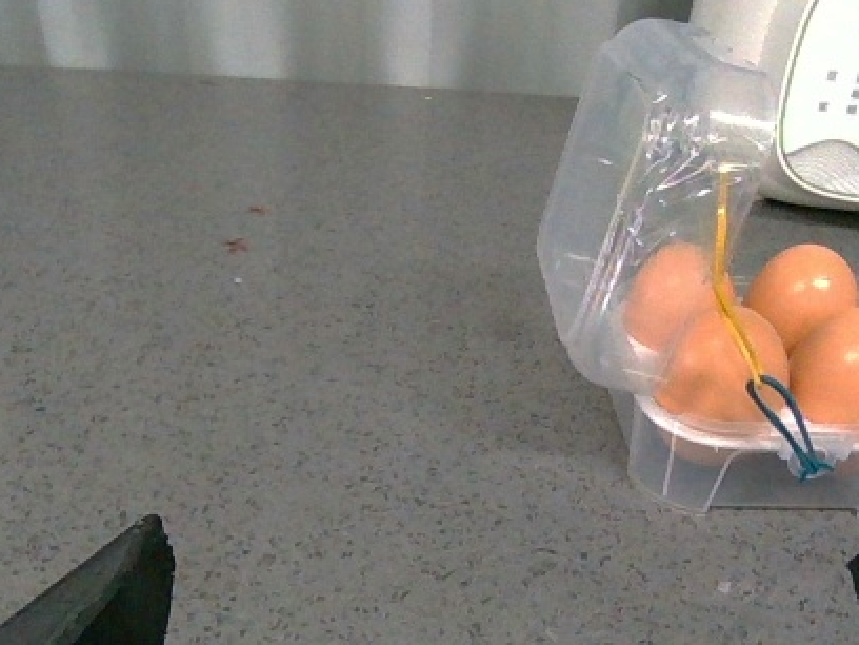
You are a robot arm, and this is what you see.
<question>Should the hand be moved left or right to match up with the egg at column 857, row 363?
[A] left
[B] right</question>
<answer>B</answer>
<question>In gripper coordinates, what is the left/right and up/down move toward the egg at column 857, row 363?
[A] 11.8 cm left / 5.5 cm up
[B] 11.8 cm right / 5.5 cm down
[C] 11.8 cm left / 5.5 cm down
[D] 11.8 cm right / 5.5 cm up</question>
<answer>B</answer>
